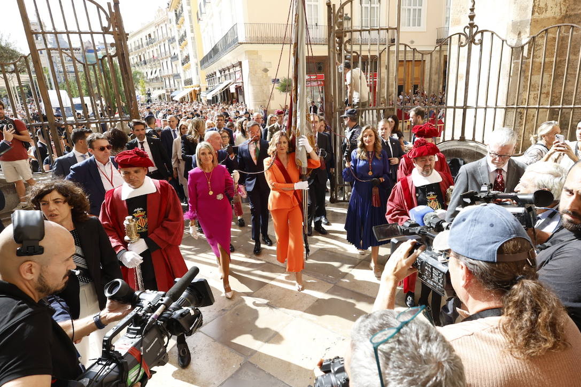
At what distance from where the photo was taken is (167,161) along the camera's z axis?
645cm

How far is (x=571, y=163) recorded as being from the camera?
320 cm

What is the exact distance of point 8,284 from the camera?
1439 mm

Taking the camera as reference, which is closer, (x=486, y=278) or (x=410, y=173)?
(x=486, y=278)

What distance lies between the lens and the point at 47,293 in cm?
155

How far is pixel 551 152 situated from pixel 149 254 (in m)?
4.09

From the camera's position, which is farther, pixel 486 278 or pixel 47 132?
pixel 47 132

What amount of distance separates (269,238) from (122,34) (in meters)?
4.25

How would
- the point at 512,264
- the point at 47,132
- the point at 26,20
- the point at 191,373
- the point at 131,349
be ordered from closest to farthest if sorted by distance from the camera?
1. the point at 512,264
2. the point at 131,349
3. the point at 191,373
4. the point at 26,20
5. the point at 47,132

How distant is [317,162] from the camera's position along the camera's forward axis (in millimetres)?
3973

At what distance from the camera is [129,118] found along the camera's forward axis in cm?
623

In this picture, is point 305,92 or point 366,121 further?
point 366,121

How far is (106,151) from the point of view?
4267 mm

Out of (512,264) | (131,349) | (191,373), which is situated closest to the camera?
(512,264)

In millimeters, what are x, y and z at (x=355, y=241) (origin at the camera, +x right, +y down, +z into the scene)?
(894, 657, 4418)

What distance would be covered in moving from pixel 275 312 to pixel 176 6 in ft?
161

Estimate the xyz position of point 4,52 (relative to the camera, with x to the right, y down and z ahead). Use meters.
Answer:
(-13.84, -6.90, 16.89)

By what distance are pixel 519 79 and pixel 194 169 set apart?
512cm

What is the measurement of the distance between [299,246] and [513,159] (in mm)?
2478

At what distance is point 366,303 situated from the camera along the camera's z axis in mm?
3581

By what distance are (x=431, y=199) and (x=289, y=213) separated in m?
1.61

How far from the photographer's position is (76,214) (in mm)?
2591

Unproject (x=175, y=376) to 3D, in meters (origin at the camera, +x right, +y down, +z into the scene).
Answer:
(-0.96, 1.54, 2.90)
